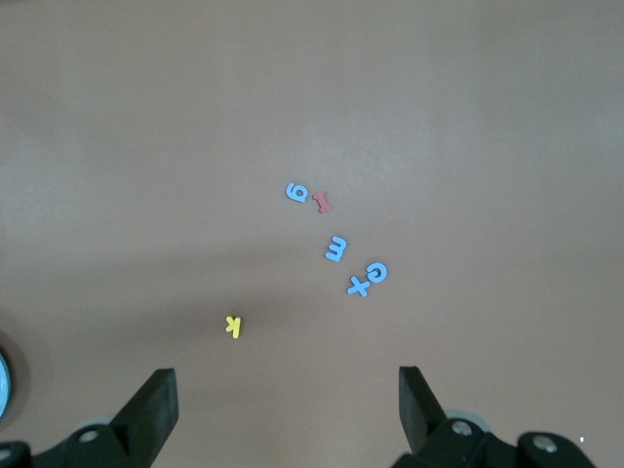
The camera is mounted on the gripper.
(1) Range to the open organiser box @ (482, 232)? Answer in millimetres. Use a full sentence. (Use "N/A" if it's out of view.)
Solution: N/A
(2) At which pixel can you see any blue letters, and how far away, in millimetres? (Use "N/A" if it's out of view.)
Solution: (334, 248), 612 mm
